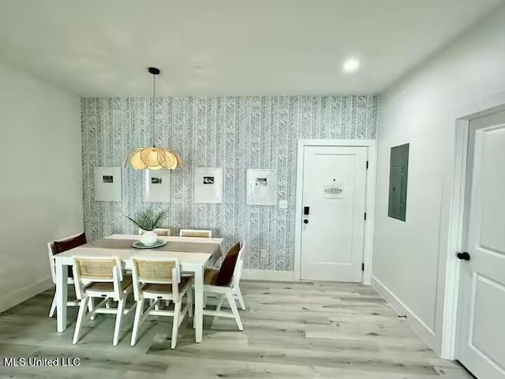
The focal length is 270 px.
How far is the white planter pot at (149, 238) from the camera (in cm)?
295.9
